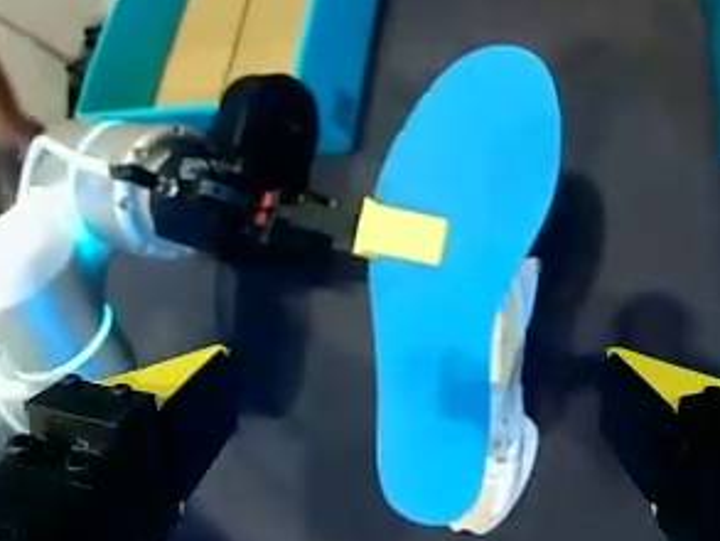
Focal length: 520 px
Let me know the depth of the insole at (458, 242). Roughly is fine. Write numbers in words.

twenty-four centimetres

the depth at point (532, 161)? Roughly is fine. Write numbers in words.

twenty-three centimetres

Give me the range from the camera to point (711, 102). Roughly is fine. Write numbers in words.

forty-two centimetres

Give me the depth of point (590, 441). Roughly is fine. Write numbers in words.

forty-five centimetres

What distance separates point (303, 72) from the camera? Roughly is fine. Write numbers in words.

forty-seven centimetres

